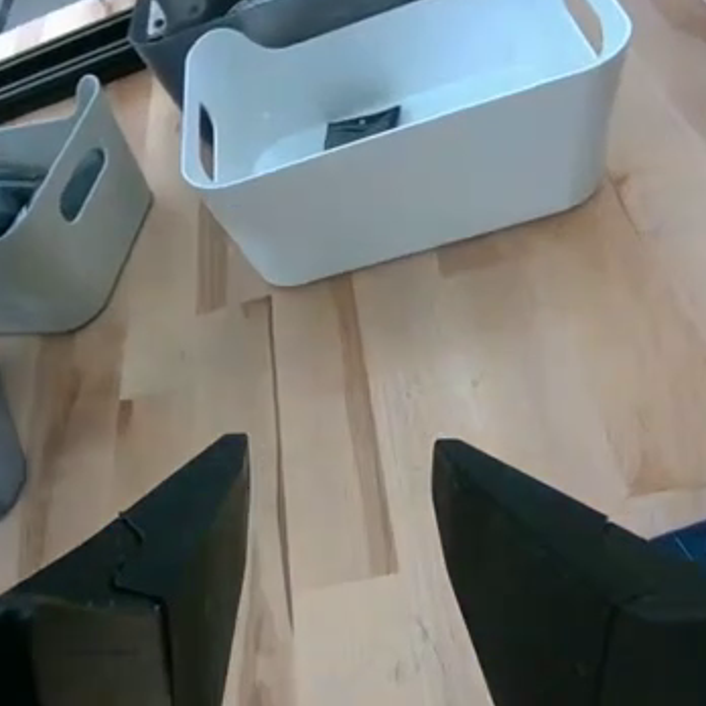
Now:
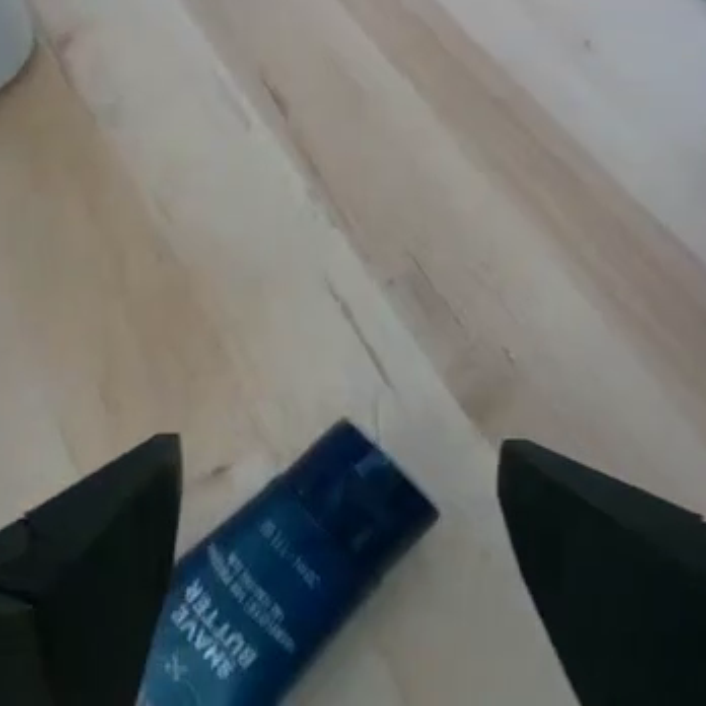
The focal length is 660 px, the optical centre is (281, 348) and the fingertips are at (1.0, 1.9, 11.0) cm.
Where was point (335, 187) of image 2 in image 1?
out of view
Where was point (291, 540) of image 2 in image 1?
out of view
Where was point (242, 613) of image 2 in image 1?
out of view
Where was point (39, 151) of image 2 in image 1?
[598, 251]
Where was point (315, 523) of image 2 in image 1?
out of view
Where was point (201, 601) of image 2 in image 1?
out of view
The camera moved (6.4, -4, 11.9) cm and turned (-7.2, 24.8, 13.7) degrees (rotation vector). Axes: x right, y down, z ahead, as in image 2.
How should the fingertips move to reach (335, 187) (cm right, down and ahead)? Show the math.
In image 1: out of view, so can't triangulate
Estimated depth ≈ 18.5 cm
Right of the camera = (x - centre x) · depth / focal length = (335 - 281) · 18.5 / 660 = 1.5 cm
Down from the camera = (y - centre y) · depth / focal length = (187 - 348) · 18.5 / 660 = -4.5 cm
From the fingertips = (right, down, depth) - fingertips = (1.5, -4.5, 18.5) - (1.0, 1.9, 11.0) = (0.5, -6.4, 7.5) cm
Between the fingers? no
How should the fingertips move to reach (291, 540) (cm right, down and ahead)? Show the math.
In image 1: out of view, so can't triangulate
Estimated depth ≈ 12.4 cm
Right of the camera = (x - centre x) · depth / focal length = (291 - 281) · 12.4 / 660 = 0.2 cm
Down from the camera = (y - centre y) · depth / focal length = (540 - 348) · 12.4 / 660 = 3.6 cm
From the fingertips = (right, down, depth) - fingertips = (0.2, 3.6, 12.4) - (1.0, 1.9, 11.0) = (-0.8, 1.7, 1.4) cm
Between the fingers? no
